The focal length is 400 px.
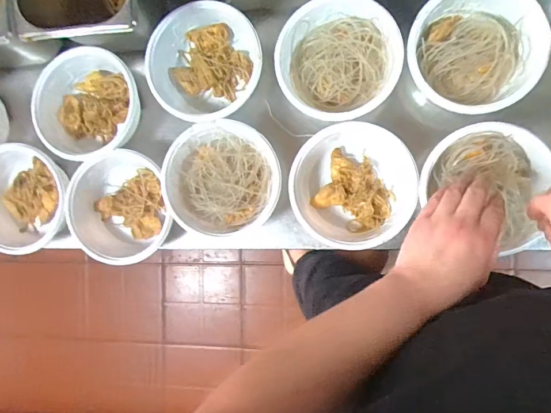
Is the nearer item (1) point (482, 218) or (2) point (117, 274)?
(1) point (482, 218)

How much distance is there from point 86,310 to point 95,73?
1.271 m

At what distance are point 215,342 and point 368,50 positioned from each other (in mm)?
1216

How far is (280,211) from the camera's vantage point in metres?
0.616

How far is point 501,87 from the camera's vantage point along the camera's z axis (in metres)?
0.555

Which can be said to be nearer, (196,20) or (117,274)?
(196,20)

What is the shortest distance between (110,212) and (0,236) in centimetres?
18.8

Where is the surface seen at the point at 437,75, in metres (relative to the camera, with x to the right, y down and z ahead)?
(0.229, -0.185, 0.562)

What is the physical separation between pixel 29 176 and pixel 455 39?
0.686 metres

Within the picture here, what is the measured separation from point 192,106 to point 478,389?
54.1cm

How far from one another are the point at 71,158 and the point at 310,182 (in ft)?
1.205

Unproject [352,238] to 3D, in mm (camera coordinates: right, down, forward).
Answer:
(114, 49, 595)

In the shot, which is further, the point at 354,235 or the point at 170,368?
the point at 170,368

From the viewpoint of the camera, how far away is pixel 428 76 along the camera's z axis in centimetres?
56.3

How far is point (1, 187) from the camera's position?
0.647m

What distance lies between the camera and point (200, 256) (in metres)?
1.450

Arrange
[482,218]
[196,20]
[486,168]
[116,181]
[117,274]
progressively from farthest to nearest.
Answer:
[117,274], [116,181], [196,20], [486,168], [482,218]

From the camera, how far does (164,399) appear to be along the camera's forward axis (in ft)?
5.105

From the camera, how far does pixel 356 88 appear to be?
1.891 feet

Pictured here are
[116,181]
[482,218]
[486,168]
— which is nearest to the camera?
[482,218]

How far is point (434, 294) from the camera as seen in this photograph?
1.418ft

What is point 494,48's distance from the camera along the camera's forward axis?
530 millimetres

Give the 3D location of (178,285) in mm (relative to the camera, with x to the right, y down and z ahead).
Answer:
(-364, 294, 1489)
